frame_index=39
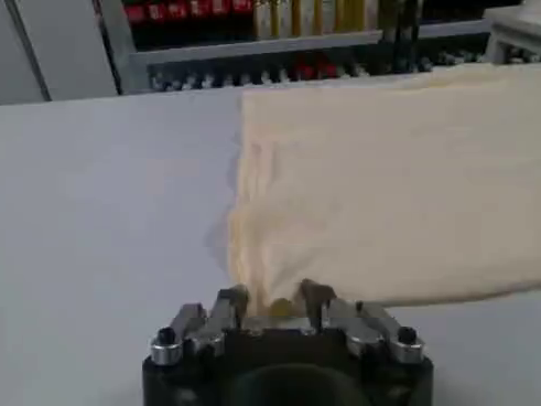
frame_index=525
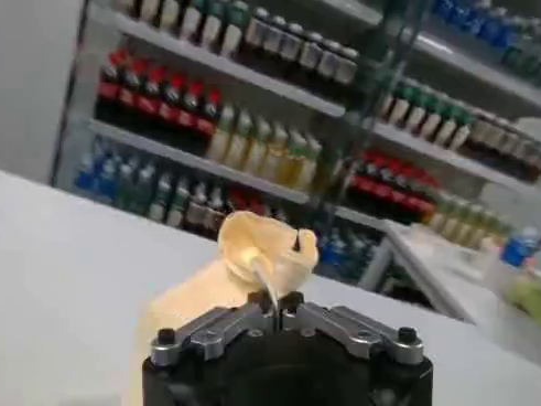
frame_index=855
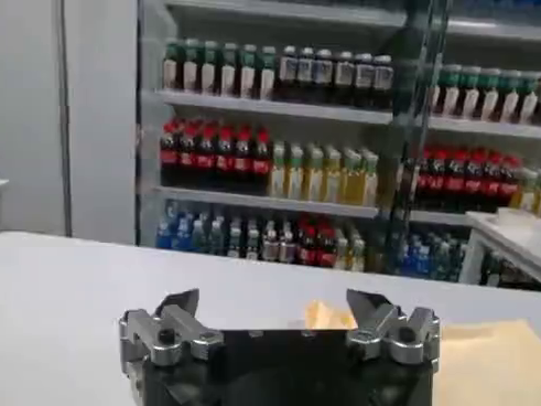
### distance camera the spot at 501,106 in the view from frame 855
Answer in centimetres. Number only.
141.0

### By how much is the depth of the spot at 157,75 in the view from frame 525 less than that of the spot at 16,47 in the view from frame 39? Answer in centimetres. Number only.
43.6

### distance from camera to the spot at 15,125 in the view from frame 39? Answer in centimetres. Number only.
52.7

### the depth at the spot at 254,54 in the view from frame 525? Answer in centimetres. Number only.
131.8

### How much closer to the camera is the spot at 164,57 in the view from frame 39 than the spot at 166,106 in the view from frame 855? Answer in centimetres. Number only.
35.8

